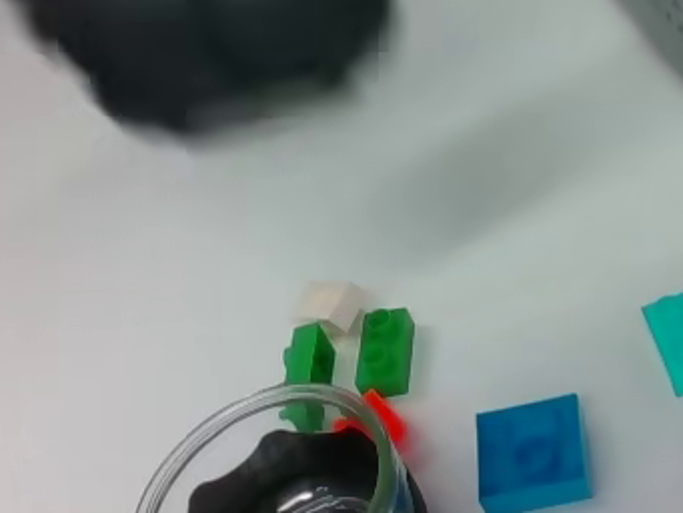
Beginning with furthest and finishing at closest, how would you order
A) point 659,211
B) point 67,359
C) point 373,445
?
point 67,359 > point 659,211 > point 373,445

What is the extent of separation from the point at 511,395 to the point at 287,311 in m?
0.107

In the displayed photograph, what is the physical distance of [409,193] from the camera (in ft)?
1.581

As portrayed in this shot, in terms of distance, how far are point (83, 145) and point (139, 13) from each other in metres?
0.325

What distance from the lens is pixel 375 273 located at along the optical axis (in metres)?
0.456

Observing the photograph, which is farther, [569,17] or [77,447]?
[569,17]

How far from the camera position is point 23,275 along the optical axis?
1.780 ft

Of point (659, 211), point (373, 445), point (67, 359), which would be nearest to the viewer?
point (373, 445)

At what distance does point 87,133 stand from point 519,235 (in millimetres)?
261

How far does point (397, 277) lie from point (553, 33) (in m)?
0.147

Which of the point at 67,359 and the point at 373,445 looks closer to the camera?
the point at 373,445

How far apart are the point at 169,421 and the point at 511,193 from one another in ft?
0.496

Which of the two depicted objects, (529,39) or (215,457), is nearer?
(215,457)

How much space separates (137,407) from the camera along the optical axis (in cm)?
45.4

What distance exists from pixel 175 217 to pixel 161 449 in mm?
128

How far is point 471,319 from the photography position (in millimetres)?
419

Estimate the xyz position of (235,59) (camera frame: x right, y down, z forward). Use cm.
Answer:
(-2.5, -4.7, 28.9)

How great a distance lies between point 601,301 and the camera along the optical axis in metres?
0.402

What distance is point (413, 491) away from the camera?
347mm

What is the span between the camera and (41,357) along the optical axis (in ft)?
1.630

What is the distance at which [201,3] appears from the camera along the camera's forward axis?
0.287 meters

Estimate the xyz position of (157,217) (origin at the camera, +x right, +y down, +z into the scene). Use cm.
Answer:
(-7.9, -1.7, 53.6)

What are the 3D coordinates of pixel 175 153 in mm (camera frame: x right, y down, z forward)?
(-76, -48, 567)
